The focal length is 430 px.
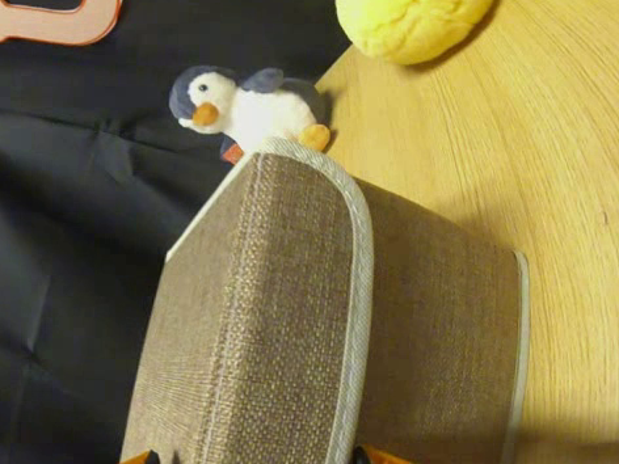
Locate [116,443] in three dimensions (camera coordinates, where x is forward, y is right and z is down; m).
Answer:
(0.688, -0.375, 0.475)

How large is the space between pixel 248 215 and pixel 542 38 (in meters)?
0.285

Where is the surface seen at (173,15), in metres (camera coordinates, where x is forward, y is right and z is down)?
(0.631, -0.215, -0.440)

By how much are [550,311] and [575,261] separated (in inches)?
1.32

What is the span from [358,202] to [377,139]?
0.305 metres

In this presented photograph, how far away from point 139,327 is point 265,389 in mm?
815

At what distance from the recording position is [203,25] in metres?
0.656

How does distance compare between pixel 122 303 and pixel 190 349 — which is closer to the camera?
pixel 190 349

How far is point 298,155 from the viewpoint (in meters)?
0.159

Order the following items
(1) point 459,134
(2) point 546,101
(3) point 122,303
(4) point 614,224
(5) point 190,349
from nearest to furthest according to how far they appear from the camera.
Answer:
(5) point 190,349, (4) point 614,224, (2) point 546,101, (1) point 459,134, (3) point 122,303

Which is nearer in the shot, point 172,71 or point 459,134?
point 459,134

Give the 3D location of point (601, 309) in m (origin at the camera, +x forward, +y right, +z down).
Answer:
(0.175, 0.147, 0.038)

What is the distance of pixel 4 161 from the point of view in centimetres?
83.5

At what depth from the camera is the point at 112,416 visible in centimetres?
71.4

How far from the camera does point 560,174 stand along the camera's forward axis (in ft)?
0.745

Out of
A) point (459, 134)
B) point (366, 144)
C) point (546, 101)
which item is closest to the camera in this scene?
point (546, 101)

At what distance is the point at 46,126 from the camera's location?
0.886 metres

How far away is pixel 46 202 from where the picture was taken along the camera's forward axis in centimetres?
86.7

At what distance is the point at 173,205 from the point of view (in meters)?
0.974

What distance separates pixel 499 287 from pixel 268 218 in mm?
131

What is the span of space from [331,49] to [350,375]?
0.685 m

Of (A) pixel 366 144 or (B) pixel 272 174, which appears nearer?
(B) pixel 272 174

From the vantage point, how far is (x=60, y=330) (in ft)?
2.445
